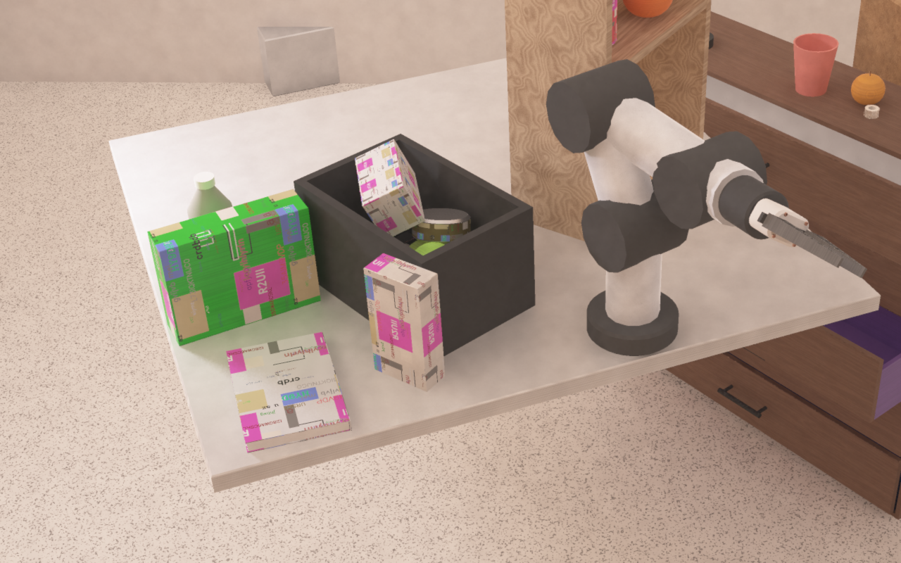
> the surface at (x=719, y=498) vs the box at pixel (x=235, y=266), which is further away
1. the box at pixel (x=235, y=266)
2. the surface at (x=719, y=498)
2
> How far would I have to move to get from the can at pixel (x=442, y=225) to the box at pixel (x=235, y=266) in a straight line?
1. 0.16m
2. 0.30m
2
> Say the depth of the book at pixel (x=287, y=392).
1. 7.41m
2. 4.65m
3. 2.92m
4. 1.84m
4
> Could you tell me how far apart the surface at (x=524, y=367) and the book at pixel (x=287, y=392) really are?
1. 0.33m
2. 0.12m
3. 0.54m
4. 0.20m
1
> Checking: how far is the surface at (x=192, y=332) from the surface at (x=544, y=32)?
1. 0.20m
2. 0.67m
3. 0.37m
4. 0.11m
2
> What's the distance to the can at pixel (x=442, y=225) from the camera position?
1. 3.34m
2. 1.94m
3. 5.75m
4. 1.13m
2
